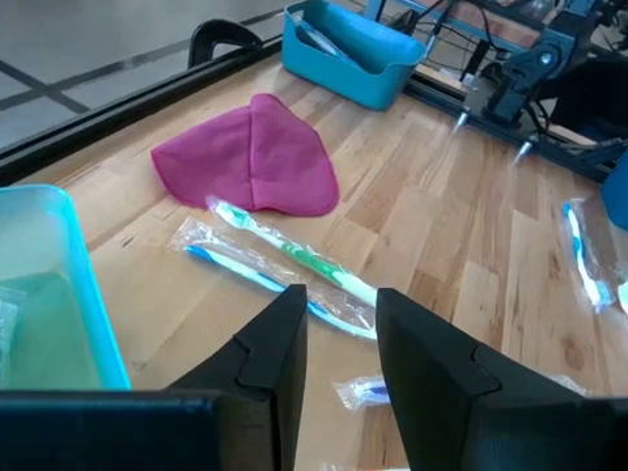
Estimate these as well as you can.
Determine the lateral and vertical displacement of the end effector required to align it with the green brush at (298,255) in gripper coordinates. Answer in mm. The gripper should go 15 millimeters left and 79 millimeters down.
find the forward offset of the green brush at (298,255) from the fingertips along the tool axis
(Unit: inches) 9.1 inches.
